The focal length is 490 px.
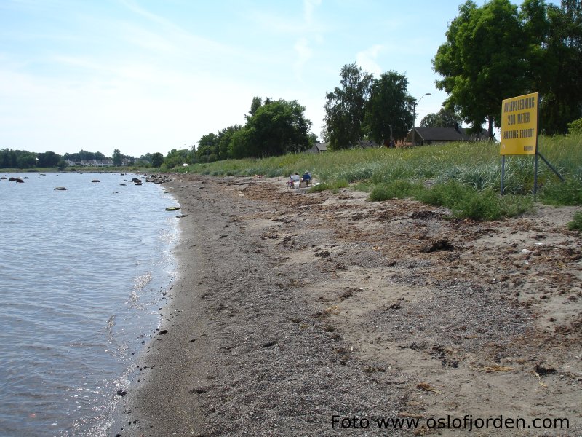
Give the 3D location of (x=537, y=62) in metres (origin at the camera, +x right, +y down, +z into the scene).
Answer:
(17.04, -10.77, 33.66)

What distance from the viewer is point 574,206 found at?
8.70 metres

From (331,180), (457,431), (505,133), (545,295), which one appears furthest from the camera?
(331,180)

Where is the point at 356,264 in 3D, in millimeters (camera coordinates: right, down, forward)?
(1050, 725, 7781)

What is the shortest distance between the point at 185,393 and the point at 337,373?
1.44 m

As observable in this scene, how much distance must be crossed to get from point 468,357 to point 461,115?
3612 cm

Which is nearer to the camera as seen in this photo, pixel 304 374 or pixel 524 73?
pixel 304 374

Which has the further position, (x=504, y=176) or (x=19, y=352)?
(x=504, y=176)

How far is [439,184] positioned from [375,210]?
5.81 ft

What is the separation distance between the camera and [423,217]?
10.1 m

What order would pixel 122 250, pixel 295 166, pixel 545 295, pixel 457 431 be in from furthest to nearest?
pixel 295 166 → pixel 122 250 → pixel 545 295 → pixel 457 431

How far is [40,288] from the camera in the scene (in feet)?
30.6

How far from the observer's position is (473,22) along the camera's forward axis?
34469 mm

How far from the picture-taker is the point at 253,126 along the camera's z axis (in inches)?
2773

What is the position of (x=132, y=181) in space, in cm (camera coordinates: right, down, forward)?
(-2224, -516, 6856)

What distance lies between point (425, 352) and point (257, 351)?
1.70 m

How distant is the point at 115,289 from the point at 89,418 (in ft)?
15.9

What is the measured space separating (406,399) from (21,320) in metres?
6.13

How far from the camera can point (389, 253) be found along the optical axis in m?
8.02

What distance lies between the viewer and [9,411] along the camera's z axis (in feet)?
15.3

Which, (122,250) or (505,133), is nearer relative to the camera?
(505,133)

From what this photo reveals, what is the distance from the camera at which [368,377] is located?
414cm

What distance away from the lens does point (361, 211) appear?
12305 mm
